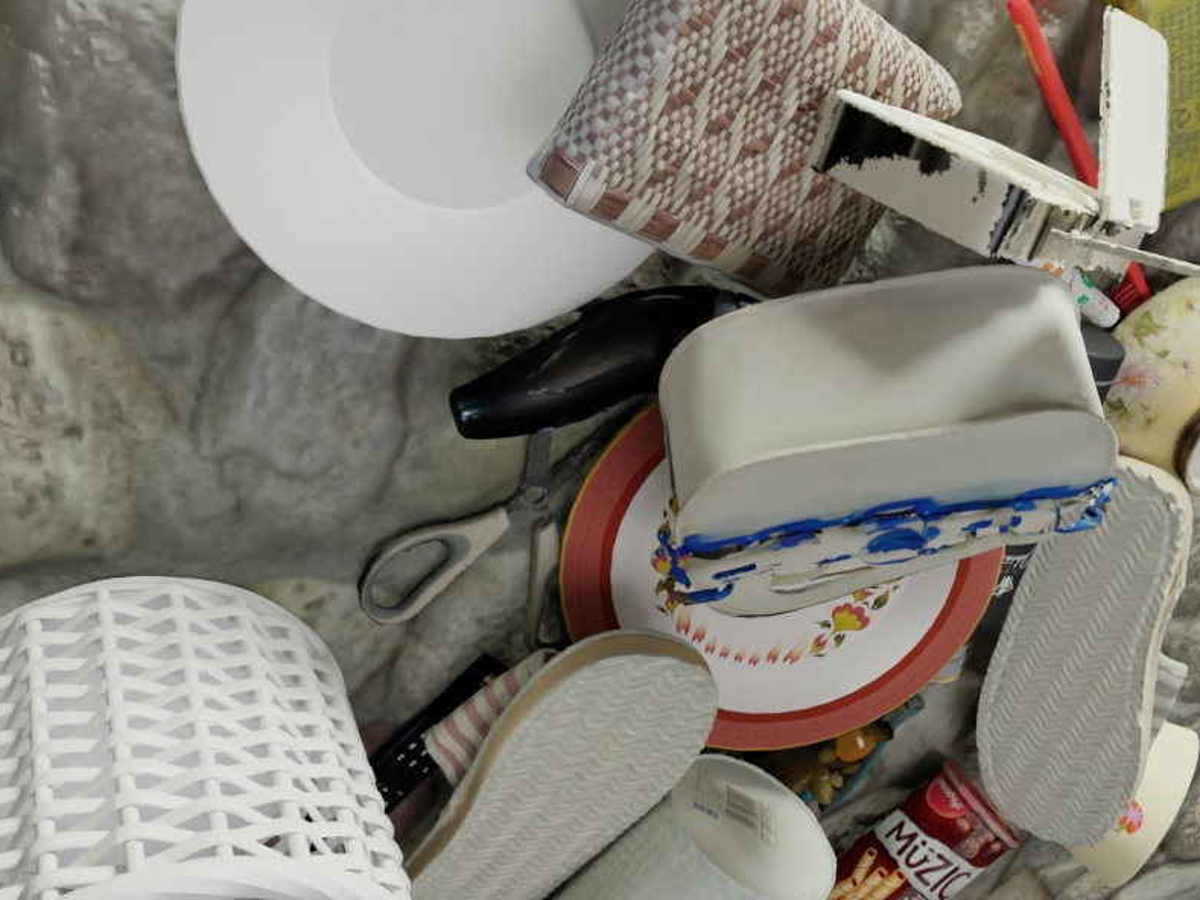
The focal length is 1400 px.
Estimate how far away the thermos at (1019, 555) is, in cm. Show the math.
Edges: (1106, 328), (958, 678)
Physical span across the view ≈ 20.6 cm
Span in pixels = sqrt((1106 - 958)^2 + (678 - 328)^2) = 380 px
Depth = focal length * physical span / span in pixels = 1400 * 20.6 / 380 = 75.9 cm
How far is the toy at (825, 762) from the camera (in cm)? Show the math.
Edges: (753, 763), (924, 703)
Physical span across the view ≈ 10.4 cm
Span in pixels = sqrt((924 - 753)^2 + (763 - 703)^2) = 181 px
Depth = focal length * physical span / span in pixels = 1400 * 10.4 / 181 = 80.4 cm
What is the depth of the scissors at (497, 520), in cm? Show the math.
Edges: (619, 415), (532, 650)
Physical span across the view ≈ 11.8 cm
Span in pixels = sqrt((619 - 532)^2 + (650 - 415)^2) = 251 px
Depth = focal length * physical span / span in pixels = 1400 * 11.8 / 251 = 65.8 cm
